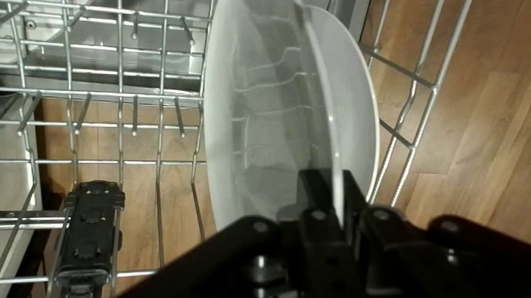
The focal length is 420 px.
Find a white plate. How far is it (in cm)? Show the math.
Position in the image: (350, 81)
Edge pixels: (333, 15), (371, 190)
Size in the image = sqrt((371 - 333)^2 + (190 - 15)^2) = 179 px
Actual size: about 13.0 cm
Depth = focal length * actual size / size in the image = 420 * 13.0 / 179 = 30.5 cm
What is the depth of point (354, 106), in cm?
29.8
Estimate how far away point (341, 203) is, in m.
0.147
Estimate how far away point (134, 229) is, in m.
1.266
